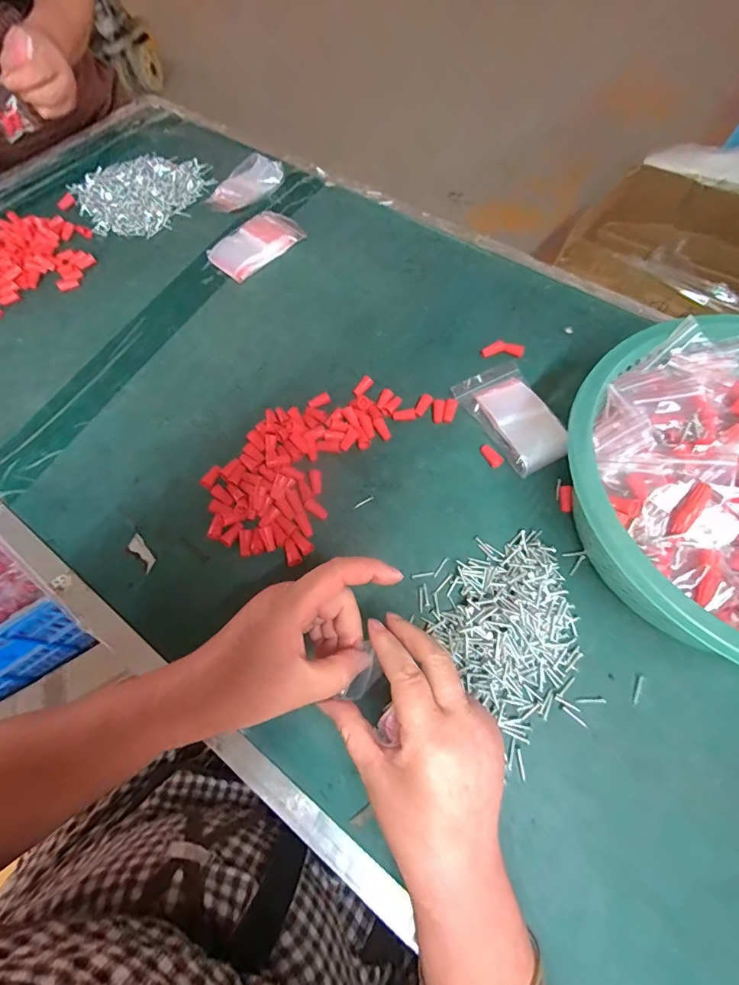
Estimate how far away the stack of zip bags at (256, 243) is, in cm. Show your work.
Edge pixels: (219, 270), (291, 219)
Actual size ~ 11.1 cm
Size in pixels = sqrt((291 - 219)**2 + (270 - 219)**2) = 88 px
Focal length ~ 440 px
Depth = focal length * actual size / size in pixels = 440 * 11.1 / 88 = 55.5 cm
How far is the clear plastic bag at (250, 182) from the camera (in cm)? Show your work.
Edge pixels: (222, 212), (274, 160)
Actual size ~ 10.1 cm
Size in pixels = sqrt((274 - 222)**2 + (212 - 160)**2) = 74 px
Depth = focal length * actual size / size in pixels = 440 * 10.1 / 74 = 60.1 cm
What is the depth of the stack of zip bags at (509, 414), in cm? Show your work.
Edge pixels: (478, 374), (551, 464)
Actual size ~ 11.1 cm
Size in pixels = sqrt((551 - 478)**2 + (464 - 374)**2) = 116 px
Depth = focal length * actual size / size in pixels = 440 * 11.1 / 116 = 42.1 cm
